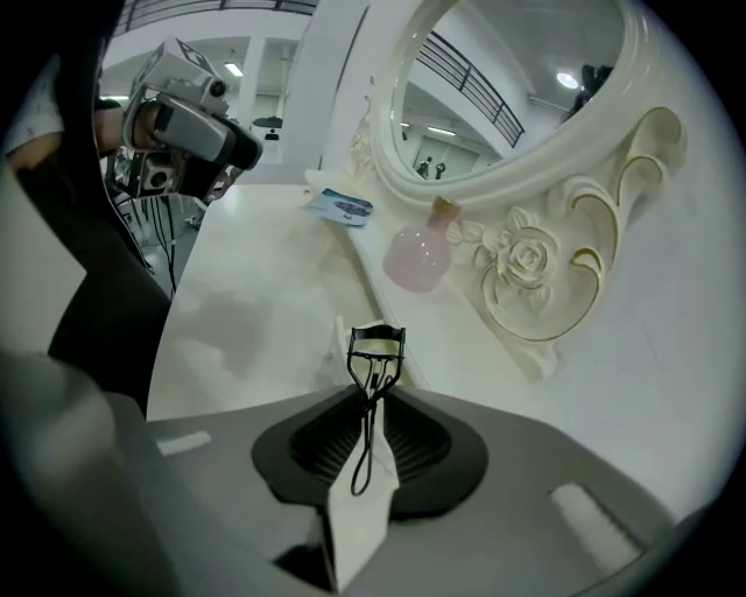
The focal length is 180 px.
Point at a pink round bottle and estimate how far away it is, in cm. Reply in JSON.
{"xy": [417, 258], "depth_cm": 18.7}
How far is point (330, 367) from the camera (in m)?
0.209
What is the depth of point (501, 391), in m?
0.155
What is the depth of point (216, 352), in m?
0.169
